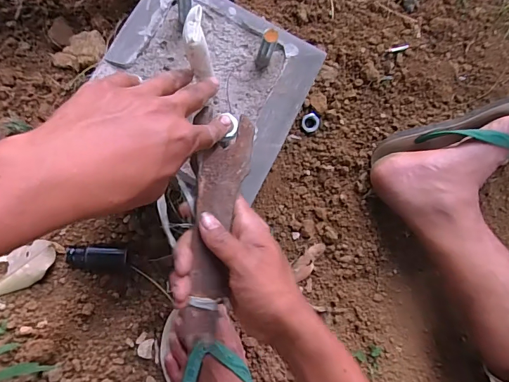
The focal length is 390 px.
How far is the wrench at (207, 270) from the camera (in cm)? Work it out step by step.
Edge pixels: (241, 115), (202, 341)
True size across the line of sight ≈ 20.9 cm
Size in the image = √((241 − 202)² + (341 − 115)²) = 229 px
Distance from the camera = focal length × true size ÷ size in the image = 390 × 20.9 ÷ 229 = 35.6 cm
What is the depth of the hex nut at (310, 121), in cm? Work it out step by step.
Edge pixels: (311, 112), (311, 133)
True size across the line of sight ≈ 2.9 cm
Size in the image = 133 − 112 = 21 px
Distance from the camera = focal length × true size ÷ size in the image = 390 × 2.9 ÷ 21 = 53.9 cm
